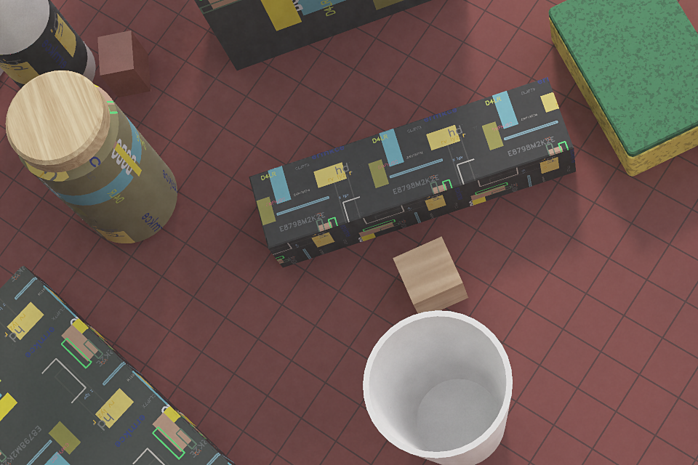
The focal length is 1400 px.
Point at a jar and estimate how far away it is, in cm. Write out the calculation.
Pixel: (91, 156)
Opposite edges: (56, 196), (127, 118)
Size in the image = sqrt((127 - 56)**2 + (196 - 118)**2) = 105 px
Real size ~ 5.9 cm
Depth = focal length * real size / size in the image = 1400 * 5.9 / 105 = 78.7 cm
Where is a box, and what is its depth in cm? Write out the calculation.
Pixel: (414, 173)
Opposite edges: (261, 224), (564, 123)
Size in the image = sqrt((564 - 261)**2 + (224 - 123)**2) = 319 px
Real size ~ 18.4 cm
Depth = focal length * real size / size in the image = 1400 * 18.4 / 319 = 80.8 cm
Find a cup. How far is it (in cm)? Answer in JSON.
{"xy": [440, 388], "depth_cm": 80.3}
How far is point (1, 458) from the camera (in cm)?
80.9
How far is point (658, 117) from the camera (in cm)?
79.6
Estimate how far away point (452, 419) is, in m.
0.80
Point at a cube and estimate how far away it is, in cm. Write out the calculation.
Pixel: (430, 277)
Opposite edges: (406, 288), (455, 266)
Size in the image = sqrt((455 - 406)**2 + (288 - 266)**2) = 54 px
Real size ~ 3.0 cm
Depth = focal length * real size / size in the image = 1400 * 3.0 / 54 = 77.8 cm
